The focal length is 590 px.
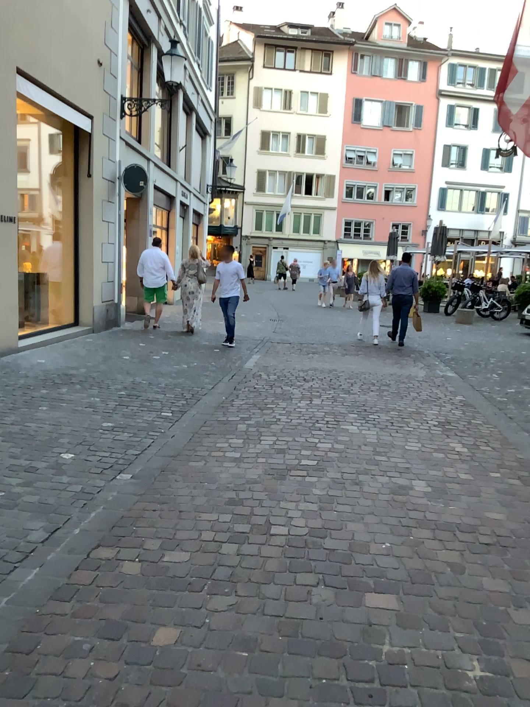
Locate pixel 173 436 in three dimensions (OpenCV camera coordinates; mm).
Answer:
(-688, 692, 4496)

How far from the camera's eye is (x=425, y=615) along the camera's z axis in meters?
2.25

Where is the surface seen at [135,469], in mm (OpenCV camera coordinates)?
(-831, 799, 3799)

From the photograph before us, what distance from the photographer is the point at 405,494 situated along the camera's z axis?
3.49 m

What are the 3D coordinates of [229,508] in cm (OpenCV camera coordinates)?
(-19, 88, 321)

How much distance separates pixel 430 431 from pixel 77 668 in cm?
359

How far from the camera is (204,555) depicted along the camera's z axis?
8.76ft

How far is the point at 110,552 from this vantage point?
269 centimetres

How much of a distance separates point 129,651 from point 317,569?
0.90 meters

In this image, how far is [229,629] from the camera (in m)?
2.13

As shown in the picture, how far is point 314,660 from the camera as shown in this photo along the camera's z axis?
1974mm

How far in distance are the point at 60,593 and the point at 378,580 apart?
130 cm

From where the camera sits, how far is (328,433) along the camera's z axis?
15.3 ft

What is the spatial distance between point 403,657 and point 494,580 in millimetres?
742

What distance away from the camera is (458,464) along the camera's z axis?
4105mm

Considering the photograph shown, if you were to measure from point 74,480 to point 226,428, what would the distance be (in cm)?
147

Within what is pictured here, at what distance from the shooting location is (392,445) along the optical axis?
14.6 ft
